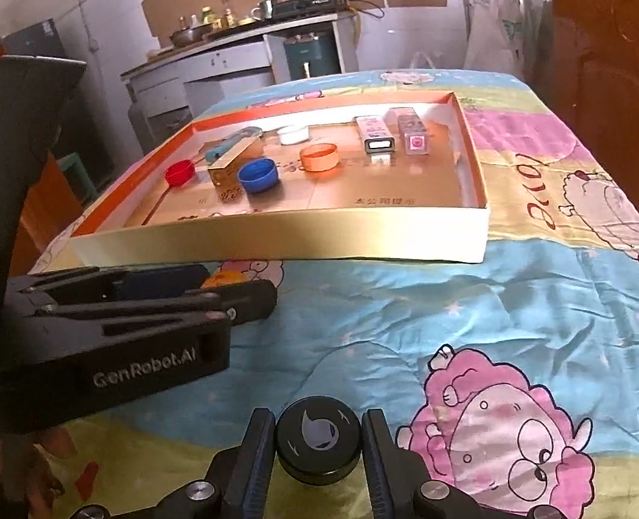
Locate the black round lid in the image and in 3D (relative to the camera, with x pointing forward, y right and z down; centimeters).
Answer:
[319,444], at (10.6, 0.0, 5.7)

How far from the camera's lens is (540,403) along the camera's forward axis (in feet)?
0.39

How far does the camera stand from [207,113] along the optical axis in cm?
60.1

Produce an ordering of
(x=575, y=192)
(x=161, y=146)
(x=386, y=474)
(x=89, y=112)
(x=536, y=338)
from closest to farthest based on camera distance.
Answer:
(x=386, y=474)
(x=536, y=338)
(x=575, y=192)
(x=161, y=146)
(x=89, y=112)

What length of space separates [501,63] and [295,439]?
4.864ft

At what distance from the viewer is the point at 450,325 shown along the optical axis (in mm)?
156

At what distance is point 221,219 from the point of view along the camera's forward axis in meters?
0.21

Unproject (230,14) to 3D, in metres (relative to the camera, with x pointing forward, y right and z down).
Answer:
(1.829, -0.518, -1.492)

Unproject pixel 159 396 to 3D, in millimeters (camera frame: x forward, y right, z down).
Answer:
(159, -78, 63)

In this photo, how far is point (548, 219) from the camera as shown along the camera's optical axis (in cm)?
20.6

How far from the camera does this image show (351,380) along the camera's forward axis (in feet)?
0.48

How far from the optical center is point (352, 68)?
1691mm

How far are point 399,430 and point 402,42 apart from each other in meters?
2.10

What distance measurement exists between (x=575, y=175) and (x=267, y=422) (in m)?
0.29

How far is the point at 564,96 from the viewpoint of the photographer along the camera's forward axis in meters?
0.77

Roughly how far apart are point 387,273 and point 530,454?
11.2 centimetres

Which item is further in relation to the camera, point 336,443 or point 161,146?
point 161,146

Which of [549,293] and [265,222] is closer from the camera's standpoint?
[549,293]
